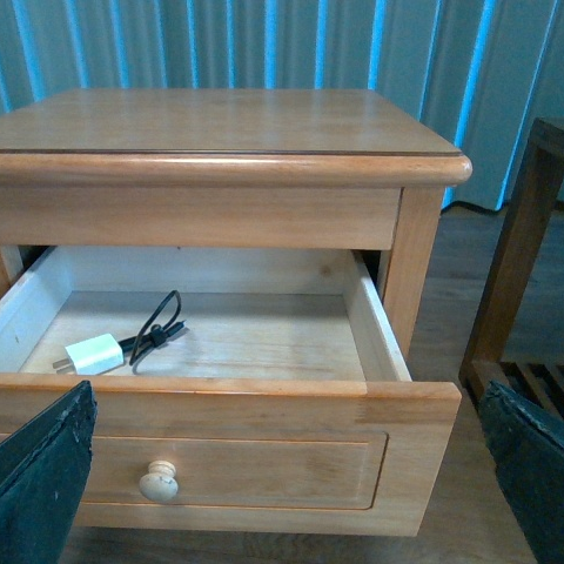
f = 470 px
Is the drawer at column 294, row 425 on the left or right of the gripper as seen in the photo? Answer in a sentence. Relative to my fingers, the drawer at column 294, row 425 is on my right.
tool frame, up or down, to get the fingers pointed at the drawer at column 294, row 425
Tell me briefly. Go down.
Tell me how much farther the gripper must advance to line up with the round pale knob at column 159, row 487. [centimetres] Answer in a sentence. Only counting the approach direction, the round pale knob at column 159, row 487 is forward of the fingertip plane by 11.8 centimetres.
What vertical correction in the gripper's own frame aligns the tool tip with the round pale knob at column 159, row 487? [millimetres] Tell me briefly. Move 189 millimetres down.
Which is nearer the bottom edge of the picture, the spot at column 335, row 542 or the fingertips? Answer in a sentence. The spot at column 335, row 542 is closer to the bottom edge than the fingertips.
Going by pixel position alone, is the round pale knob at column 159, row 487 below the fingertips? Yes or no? Yes.
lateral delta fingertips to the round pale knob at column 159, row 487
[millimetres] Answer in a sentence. The sideways correction needed to align the end effector with the round pale knob at column 159, row 487 is 61 millimetres left.
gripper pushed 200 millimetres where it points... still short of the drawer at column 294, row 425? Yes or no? no
